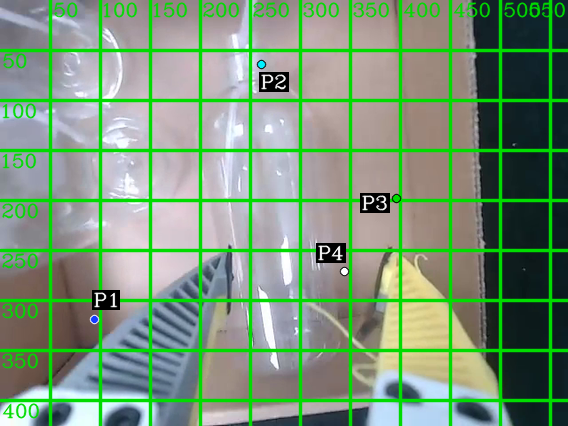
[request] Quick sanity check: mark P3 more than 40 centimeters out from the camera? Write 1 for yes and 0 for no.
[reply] 0
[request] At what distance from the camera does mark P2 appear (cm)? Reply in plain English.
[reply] It's about 16.5 centimeters away.
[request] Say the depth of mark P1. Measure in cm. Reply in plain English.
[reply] About 17.6 centimeters from the camera.
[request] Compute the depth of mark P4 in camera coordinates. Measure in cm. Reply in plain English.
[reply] The camera is 17.0 centimeters from mark P4.
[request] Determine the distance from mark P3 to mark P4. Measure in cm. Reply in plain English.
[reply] I get 3.7 centimeters.
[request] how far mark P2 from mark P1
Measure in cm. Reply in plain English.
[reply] The distance is about 13.0 centimeters.
